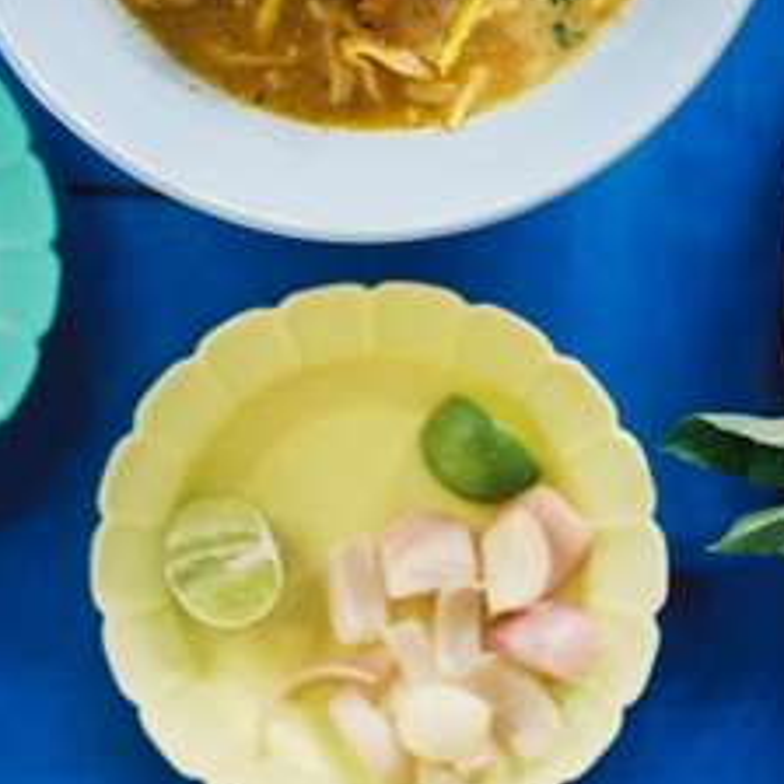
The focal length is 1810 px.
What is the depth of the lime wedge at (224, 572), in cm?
43.5
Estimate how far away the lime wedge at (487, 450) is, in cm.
43.8
